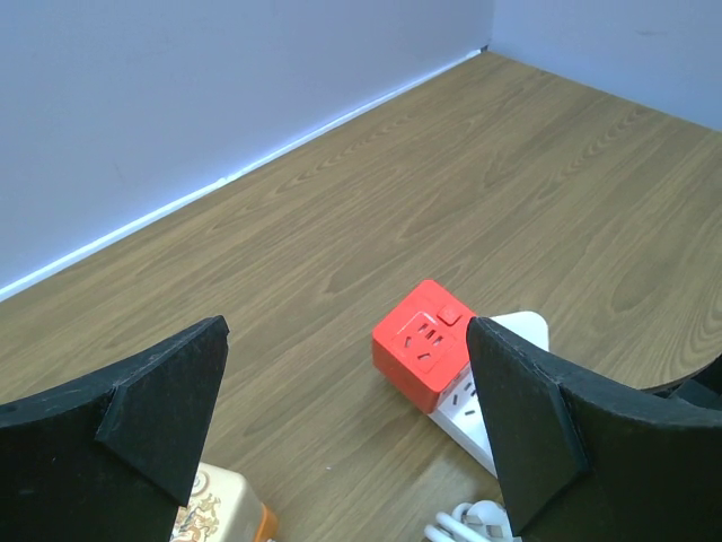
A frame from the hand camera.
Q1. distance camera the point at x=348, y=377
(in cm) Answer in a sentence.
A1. The point at x=348, y=377 appears at a camera distance of 38.5 cm.

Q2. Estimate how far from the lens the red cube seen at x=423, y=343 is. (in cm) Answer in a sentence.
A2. From the look of it, the red cube seen at x=423, y=343 is 28.7 cm from the camera.

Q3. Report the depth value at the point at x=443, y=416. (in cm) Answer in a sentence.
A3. The range from the camera to the point at x=443, y=416 is 31.8 cm.

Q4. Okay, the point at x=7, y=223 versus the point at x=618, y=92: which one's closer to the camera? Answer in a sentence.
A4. The nearer to the camera, of the point at x=7, y=223 and the point at x=618, y=92, is the point at x=7, y=223.

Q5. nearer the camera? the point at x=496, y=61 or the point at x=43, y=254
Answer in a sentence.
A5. Between the point at x=496, y=61 and the point at x=43, y=254, the one closer to the camera is the point at x=43, y=254.

